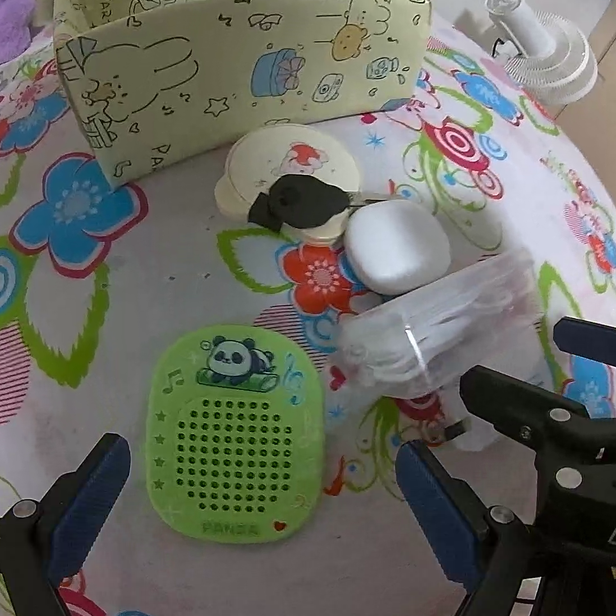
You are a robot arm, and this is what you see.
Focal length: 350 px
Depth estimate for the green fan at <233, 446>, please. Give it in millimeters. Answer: around 132 millimeters
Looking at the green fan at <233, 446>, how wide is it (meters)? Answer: around 0.072 meters
